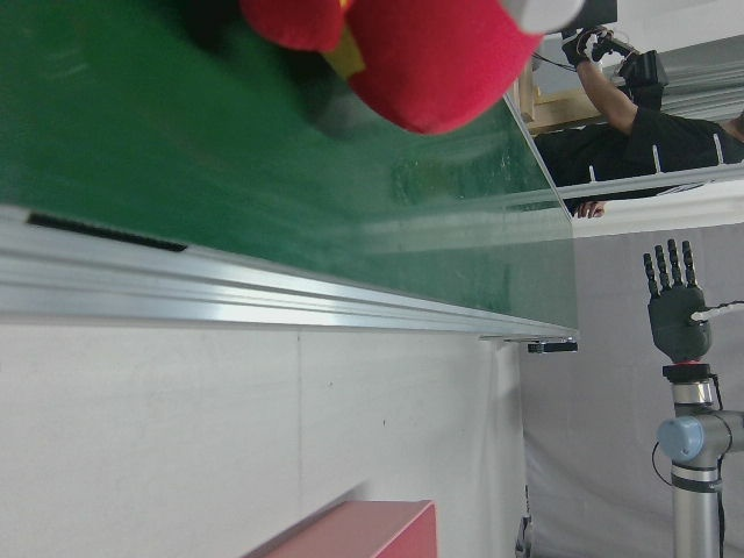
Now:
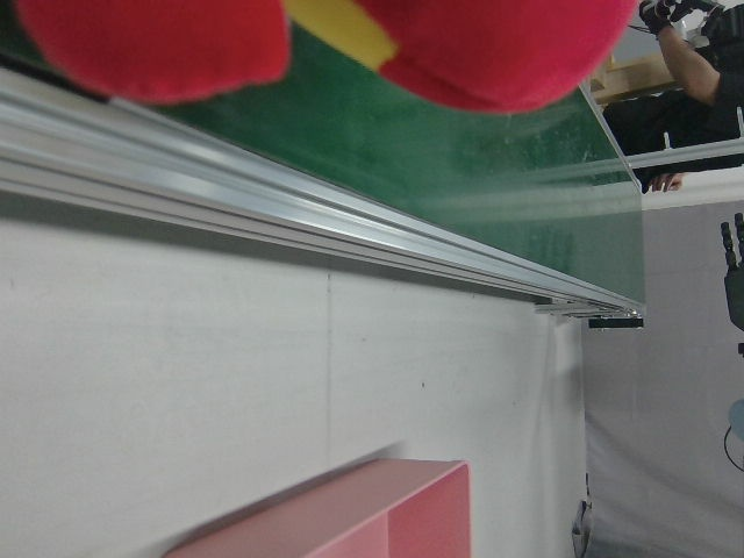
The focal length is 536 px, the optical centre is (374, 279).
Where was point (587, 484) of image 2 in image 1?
[527, 500]
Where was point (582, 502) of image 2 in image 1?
[524, 519]
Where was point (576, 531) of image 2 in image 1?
[518, 548]
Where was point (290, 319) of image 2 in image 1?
[263, 371]
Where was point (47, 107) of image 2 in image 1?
[139, 265]
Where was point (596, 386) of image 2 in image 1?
[534, 405]
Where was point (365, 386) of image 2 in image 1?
[332, 430]
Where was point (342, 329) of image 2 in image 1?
[311, 376]
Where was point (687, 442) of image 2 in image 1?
[617, 456]
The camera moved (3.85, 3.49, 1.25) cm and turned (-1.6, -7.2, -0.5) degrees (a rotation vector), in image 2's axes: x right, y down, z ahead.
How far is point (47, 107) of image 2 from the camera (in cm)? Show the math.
In image 1: (139, 265)
Lens distortion: small
Without the rotation = (139, 265) rotated by (1.6, 7.2, 0.5) degrees = (215, 249)
Disparity in x = 215 - 47 = 168 px
Pixels from centre = 215 - 374 = -159 px
Depth = (focal length * move right - pixels from centre * move ahead) / disparity = (536 * 3.85 - (-159) * 1.25) / 168 = (2063.6 - (-198.75)) / 168 = 2262.35 / 168 = 13.5 cm
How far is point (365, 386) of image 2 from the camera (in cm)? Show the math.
In image 1: (332, 430)
Lens distortion: small
Without the rotation = (332, 430) rotated by (1.6, 7.2, 0.5) degrees = (398, 414)
Disparity in x = 398 - 365 = 33 px
Pixels from centre = 398 - 374 = 24 px
Depth = (focal length * move right - pixels from centre * move ahead) / disparity = (536 * 3.85 - 24 * 1.25) / 33 = (2063.6 - 30) / 33 = 2033.6 / 33 = 61.6 cm
